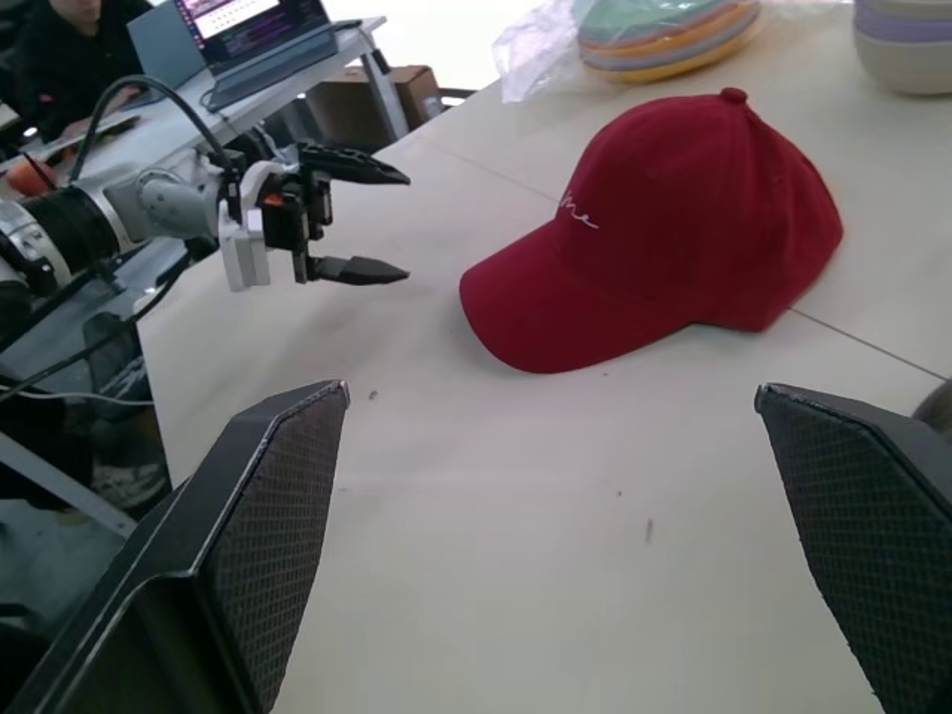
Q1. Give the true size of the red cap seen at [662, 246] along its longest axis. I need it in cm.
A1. About 19.6 cm

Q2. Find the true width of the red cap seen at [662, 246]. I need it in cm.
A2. About 13.5 cm

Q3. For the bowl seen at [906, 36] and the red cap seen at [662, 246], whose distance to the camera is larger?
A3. The bowl

